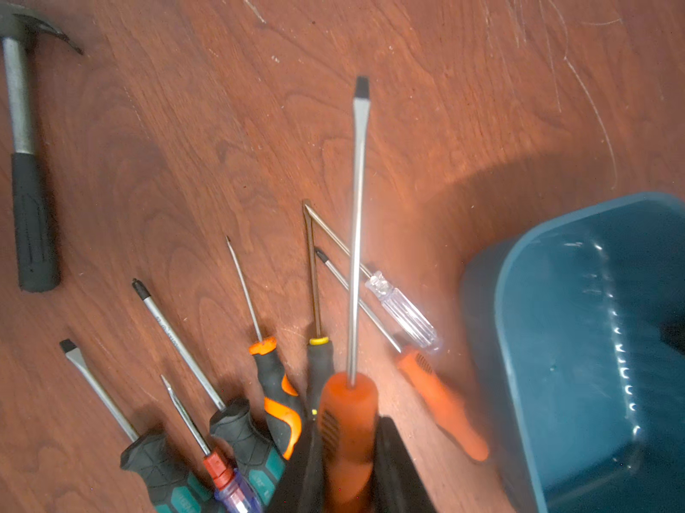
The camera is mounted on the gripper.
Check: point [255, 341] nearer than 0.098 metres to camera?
no
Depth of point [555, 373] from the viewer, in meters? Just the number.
0.237
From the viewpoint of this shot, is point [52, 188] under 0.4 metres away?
yes
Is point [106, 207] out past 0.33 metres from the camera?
no
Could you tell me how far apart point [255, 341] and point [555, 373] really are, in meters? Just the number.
0.249
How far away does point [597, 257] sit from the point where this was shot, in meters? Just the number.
0.237
